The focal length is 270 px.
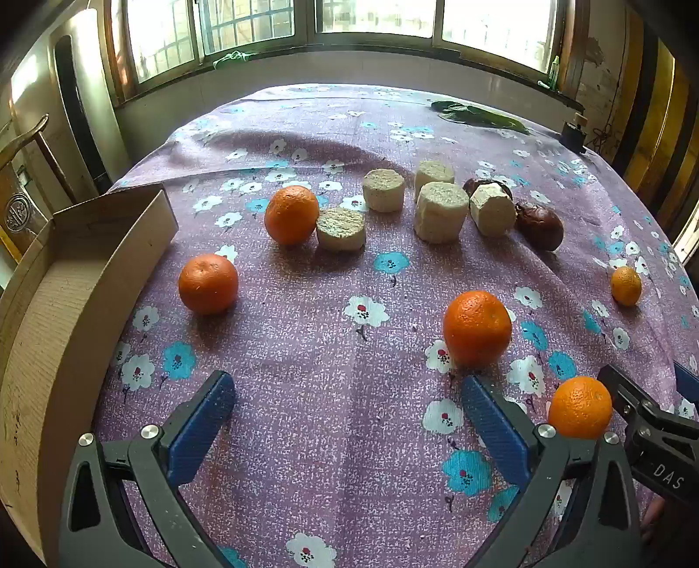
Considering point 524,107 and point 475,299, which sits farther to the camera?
point 524,107

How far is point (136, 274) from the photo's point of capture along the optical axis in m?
0.128

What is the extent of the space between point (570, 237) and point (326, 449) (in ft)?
0.838

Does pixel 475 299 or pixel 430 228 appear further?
pixel 430 228

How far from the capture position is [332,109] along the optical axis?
361mm

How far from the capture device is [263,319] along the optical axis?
13.3 centimetres

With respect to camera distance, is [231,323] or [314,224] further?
[314,224]

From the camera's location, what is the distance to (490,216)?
0.520ft

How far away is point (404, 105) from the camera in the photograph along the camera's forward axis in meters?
0.385

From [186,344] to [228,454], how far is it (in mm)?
62

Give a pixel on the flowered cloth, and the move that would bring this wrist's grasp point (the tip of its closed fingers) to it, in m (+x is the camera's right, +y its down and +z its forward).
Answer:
(332,131), offset (-0.020, -0.236, 0.157)

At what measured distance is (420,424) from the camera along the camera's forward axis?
101 millimetres

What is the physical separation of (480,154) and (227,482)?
0.368 m

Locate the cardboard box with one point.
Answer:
[83,271]

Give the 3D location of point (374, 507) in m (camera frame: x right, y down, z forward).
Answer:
(0.010, 0.083, 0.080)

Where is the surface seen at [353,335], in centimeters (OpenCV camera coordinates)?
(0.2, 1.9, 12.7)

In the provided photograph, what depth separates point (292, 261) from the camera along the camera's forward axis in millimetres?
157

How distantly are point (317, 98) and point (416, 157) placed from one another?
12.46 inches

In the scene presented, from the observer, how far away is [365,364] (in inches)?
4.64
